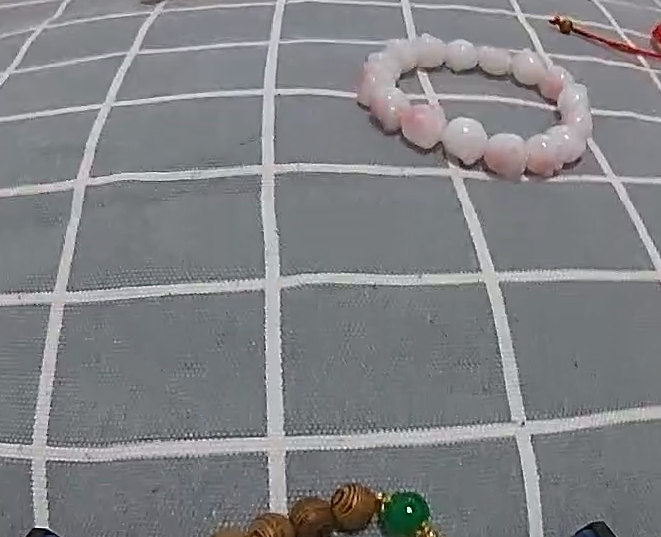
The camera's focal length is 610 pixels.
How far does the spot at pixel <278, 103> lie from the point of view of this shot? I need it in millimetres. About 178mm.
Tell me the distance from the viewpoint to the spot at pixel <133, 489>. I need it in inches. It's 4.1in away.
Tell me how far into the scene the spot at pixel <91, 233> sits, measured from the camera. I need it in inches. Roughly 5.6in.
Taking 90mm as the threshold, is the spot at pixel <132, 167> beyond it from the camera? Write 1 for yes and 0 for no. 1
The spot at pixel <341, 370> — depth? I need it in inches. Somewhere near 4.8in.
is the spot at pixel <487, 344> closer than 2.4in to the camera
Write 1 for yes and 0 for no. 0
